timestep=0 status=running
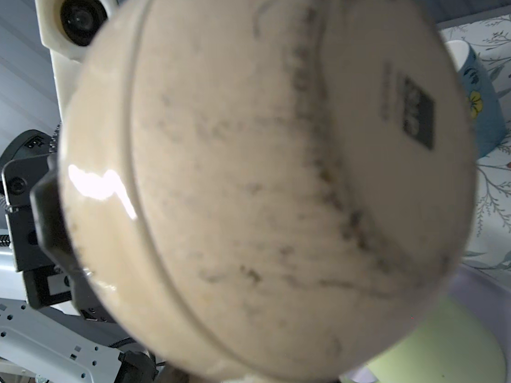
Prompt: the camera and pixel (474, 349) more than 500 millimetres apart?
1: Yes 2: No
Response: 2: No

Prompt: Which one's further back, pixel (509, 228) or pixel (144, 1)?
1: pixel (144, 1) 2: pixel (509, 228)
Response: 2: pixel (509, 228)

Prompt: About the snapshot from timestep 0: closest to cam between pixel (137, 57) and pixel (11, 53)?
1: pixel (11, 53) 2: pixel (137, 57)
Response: 2: pixel (137, 57)

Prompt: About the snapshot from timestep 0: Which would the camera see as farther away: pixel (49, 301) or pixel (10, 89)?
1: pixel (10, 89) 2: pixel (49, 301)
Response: 1: pixel (10, 89)

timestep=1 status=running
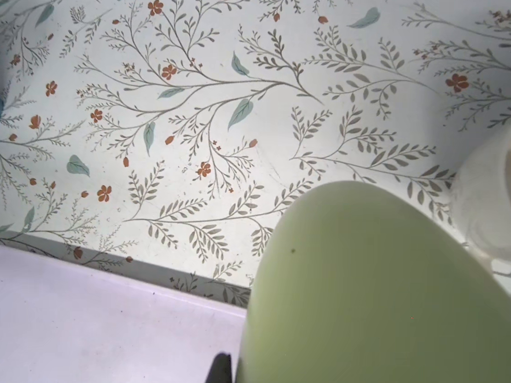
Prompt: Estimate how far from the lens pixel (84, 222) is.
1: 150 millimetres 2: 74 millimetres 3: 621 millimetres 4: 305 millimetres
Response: 4: 305 millimetres

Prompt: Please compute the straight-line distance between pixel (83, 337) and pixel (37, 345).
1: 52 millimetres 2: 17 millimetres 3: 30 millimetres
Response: 1: 52 millimetres

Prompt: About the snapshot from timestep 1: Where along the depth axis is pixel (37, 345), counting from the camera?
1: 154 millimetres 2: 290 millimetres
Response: 2: 290 millimetres

